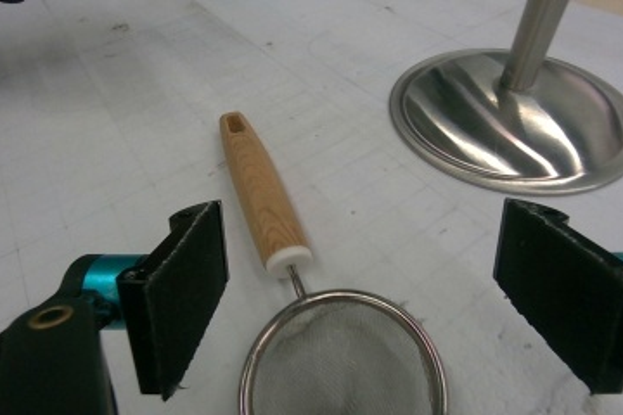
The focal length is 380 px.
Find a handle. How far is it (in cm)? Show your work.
Pixel: (274, 225)
Opposite edges: (241, 201), (283, 185)
Size in the image = √((283 − 241)² + (201 − 185)²) = 45 px
Actual size ≈ 2.1 cm
Distance from the camera = focal length × actual size / size in the image = 380 × 2.1 / 45 = 17.7 cm
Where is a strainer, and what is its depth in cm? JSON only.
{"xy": [343, 358], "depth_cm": 14.5}
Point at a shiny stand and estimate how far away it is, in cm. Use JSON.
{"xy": [511, 118], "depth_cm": 22.0}
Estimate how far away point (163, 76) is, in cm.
29.3
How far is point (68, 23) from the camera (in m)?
0.371
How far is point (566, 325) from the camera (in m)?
0.078
